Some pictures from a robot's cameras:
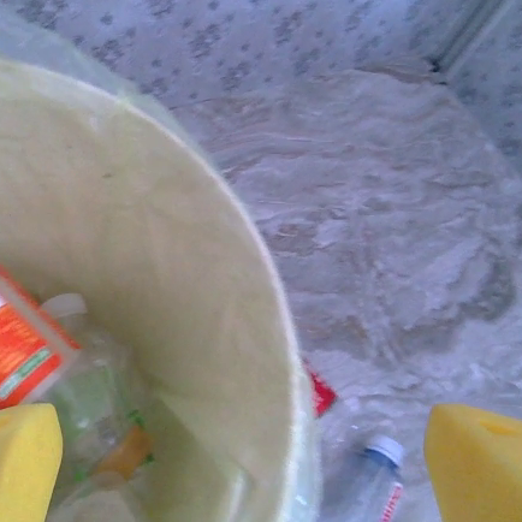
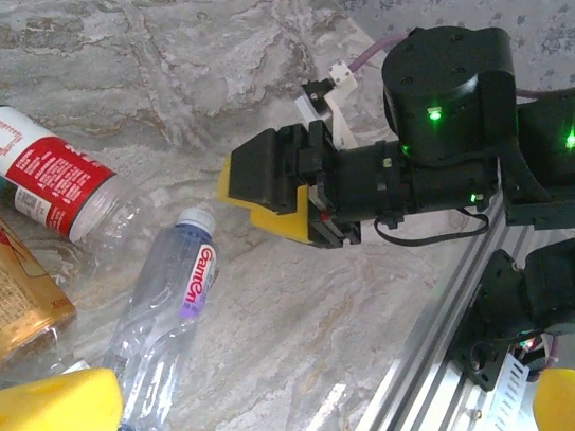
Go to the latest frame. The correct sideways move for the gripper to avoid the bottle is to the right.
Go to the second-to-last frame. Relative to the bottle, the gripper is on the left.
